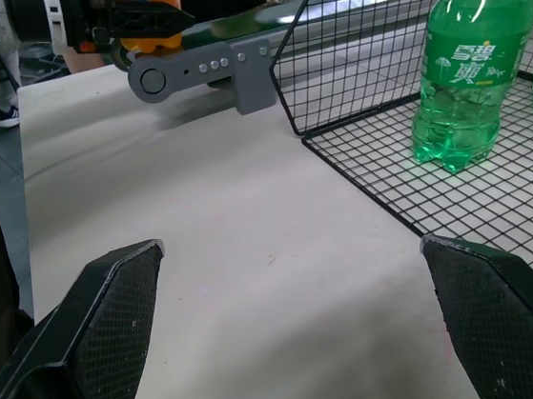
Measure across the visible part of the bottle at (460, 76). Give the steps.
Physical size: about 5.8 cm
Edges: (422, 64), (507, 91)
Size in the image = sqrt((507 - 422)^2 + (91 - 64)^2) = 89 px
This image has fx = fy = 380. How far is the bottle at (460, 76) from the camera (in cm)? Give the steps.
Depth = focal length * physical size / size in the image = 380 * 5.8 / 89 = 24.8 cm
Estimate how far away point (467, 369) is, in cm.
8.2
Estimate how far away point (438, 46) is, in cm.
24.2
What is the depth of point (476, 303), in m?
0.08
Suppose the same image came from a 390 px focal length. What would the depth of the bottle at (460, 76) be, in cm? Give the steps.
Depth = focal length * physical size / size in the image = 390 * 5.8 / 89 = 25.4 cm
